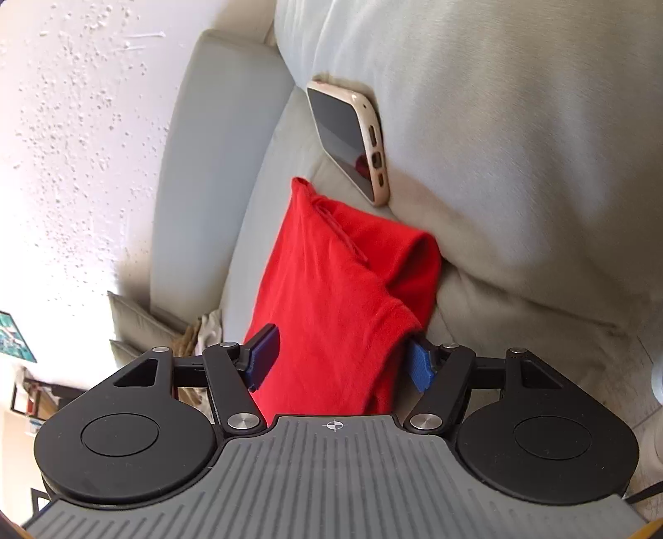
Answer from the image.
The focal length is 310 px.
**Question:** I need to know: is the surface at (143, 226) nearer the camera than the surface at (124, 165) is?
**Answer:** no

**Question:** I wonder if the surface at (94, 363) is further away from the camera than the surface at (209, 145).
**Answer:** yes

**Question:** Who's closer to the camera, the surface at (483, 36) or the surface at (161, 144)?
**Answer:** the surface at (483, 36)

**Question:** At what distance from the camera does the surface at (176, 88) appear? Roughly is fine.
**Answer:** ~601 millimetres

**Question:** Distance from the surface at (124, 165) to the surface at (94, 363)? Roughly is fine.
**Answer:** ~1287 millimetres

